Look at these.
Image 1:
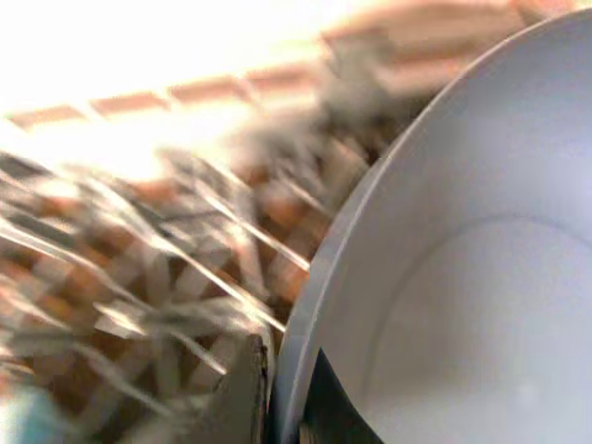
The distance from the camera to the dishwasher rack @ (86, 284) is 23.5 cm.
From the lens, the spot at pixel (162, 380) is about 22.3 cm away.
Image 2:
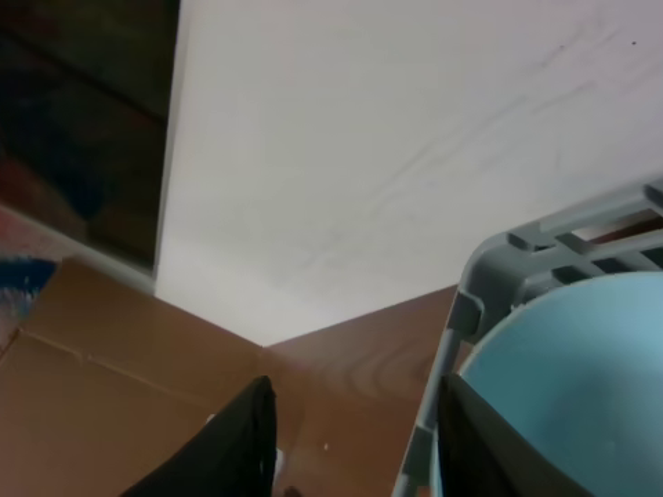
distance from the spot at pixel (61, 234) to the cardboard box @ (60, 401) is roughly 45.0 cm
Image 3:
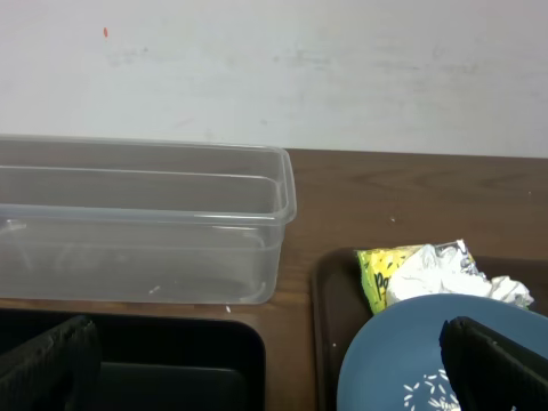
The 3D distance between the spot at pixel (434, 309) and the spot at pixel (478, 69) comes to 46.5 cm.
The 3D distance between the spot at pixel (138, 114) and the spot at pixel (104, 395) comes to 44.4 cm.
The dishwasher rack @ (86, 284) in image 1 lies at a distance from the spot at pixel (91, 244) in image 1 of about 2.4 cm.
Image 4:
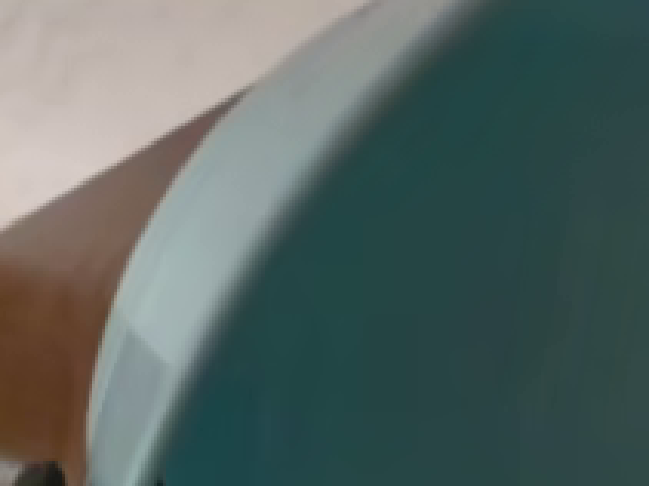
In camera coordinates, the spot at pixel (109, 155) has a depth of 74.1 cm.
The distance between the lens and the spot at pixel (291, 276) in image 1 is 24.3 cm.
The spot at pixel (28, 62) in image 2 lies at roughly 138.7 cm from the camera.
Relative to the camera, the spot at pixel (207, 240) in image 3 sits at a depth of 27.8 cm.
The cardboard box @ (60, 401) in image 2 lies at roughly 115.5 cm from the camera.
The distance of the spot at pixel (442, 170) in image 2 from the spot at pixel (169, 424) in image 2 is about 115.6 cm.
